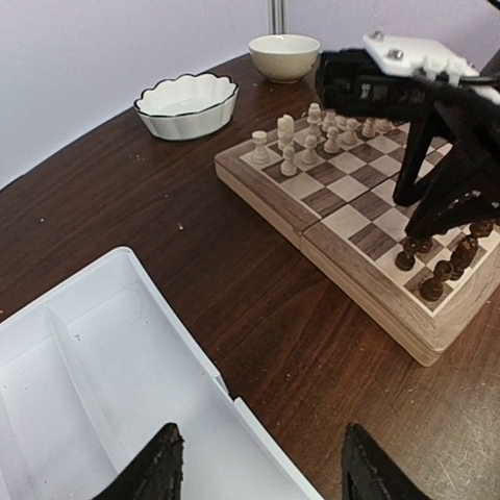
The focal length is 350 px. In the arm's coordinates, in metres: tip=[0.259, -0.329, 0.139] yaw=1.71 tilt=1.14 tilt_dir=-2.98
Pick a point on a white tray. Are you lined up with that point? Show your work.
White tray: at (43, 410)
Where the gripper would land, going straight down: (271, 479)
Offset right in the image ~ -0.171 m
Offset up in the image ~ 0.032 m
Image right, in the arm's axes = (cos(yaw), sin(yaw)) = (cos(1.71), sin(1.71)) = (-0.139, 0.990)
Image up, in the arm's axes = (-sin(yaw), cos(yaw)) = (-0.990, -0.139)
Move = offset right * image right + offset up * image up = -0.171 * (-0.139, 0.990) + 0.032 * (-0.990, -0.139) = (-0.008, -0.174) m
Target = tip + move = (0.259, -0.329) + (-0.008, -0.174) = (0.251, -0.503) m
Distance to move = sqrt((-0.008)**2 + (-0.174)**2) = 0.174 m
Lined up (within 0.02 m)? 0.174 >= 0.02, so no
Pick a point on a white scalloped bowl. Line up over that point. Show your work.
White scalloped bowl: at (195, 119)
Where the gripper would land, going straight down: (271, 479)
Offset right in the image ~ -0.085 m
Offset up in the image ~ 0.365 m
Image right, in the arm's axes = (cos(yaw), sin(yaw)) = (cos(1.71), sin(1.71)) = (-0.139, 0.990)
Image up, in the arm's axes = (-sin(yaw), cos(yaw)) = (-0.990, -0.139)
Move = offset right * image right + offset up * image up = -0.085 * (-0.139, 0.990) + 0.365 * (-0.990, -0.139) = (-0.350, -0.135) m
Target = tip + move = (0.259, -0.329) + (-0.350, -0.135) = (-0.091, -0.464) m
Distance to move = sqrt((-0.350)**2 + (-0.135)**2) = 0.375 m
Lined up to begin with (within 0.02 m)? 0.375 >= 0.02, so no
